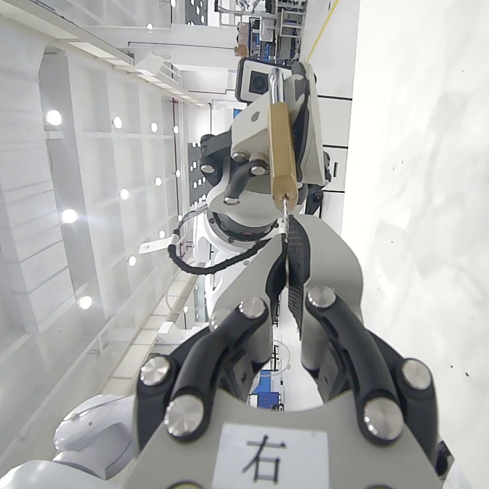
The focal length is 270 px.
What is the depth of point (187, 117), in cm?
680.5
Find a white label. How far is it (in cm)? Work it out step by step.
Location: (258, 459)
Endpoints: (217, 456), (329, 466)
Size in the image = √((329 − 217)² + (466 − 456)²) = 112 px
Real size ≈ 2.6 cm
Distance from the camera = focal length × real size / size in the image = 270 × 2.6 / 112 = 6.3 cm
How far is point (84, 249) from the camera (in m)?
4.55
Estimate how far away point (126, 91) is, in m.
5.39
